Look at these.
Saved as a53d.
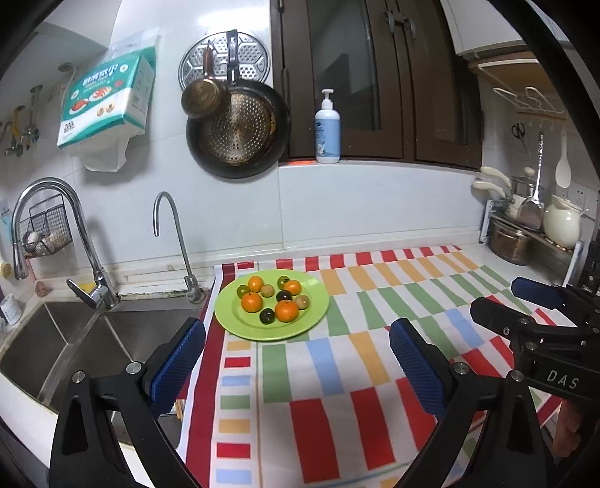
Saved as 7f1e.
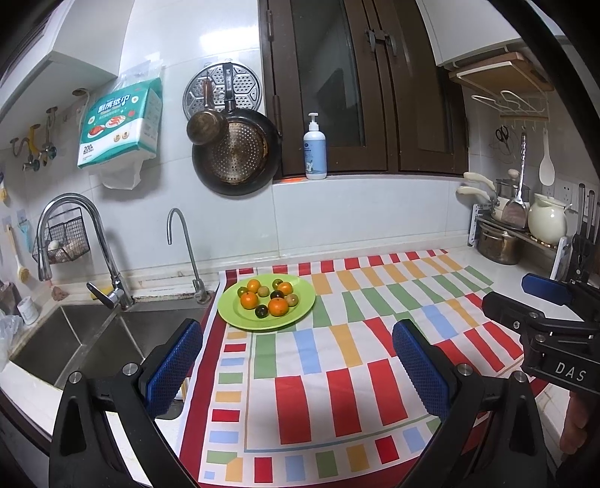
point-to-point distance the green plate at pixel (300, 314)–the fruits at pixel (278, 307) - 0.047 metres
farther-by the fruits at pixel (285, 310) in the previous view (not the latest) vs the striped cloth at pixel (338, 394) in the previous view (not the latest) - 0.123 metres
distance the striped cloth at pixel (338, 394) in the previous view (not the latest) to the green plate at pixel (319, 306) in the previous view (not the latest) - 0.178 metres
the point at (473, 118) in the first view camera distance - 0.540 metres
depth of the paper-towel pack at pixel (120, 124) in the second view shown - 0.360 metres
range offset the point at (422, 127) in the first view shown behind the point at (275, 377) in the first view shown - 0.255 metres
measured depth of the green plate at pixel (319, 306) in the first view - 0.414 metres
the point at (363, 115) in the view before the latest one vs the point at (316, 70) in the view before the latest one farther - the point at (363, 115) in the view before the latest one
